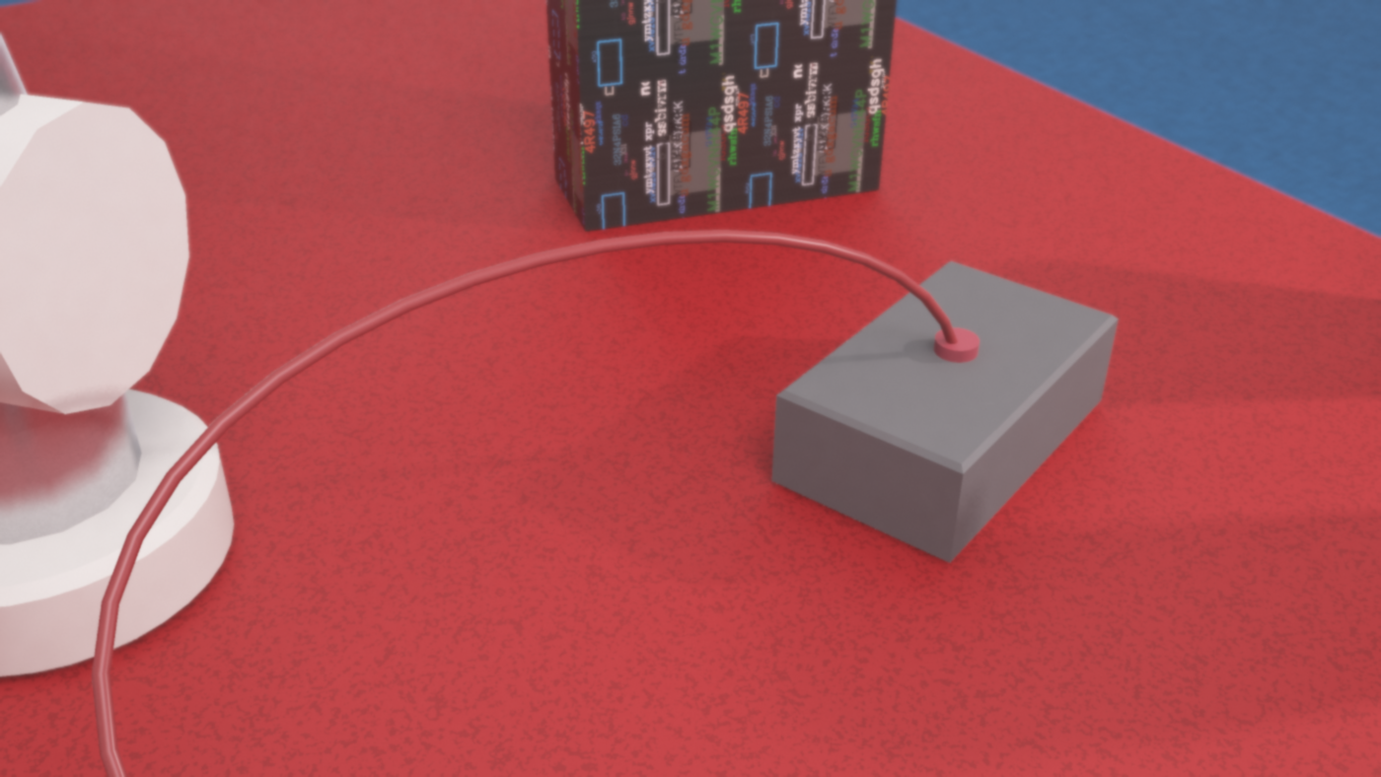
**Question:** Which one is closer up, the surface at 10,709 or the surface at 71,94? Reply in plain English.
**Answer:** Between the surface at 10,709 and the surface at 71,94, the one more in the foreground is the surface at 10,709.

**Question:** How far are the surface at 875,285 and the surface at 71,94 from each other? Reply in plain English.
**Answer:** As the crow flies, the surface at 875,285 to the surface at 71,94 is 49.5 centimeters.

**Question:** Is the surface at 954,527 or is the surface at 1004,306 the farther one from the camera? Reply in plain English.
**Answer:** From the camera's viewpoint, the farther of the surface at 954,527 and the surface at 1004,306 is the surface at 1004,306.

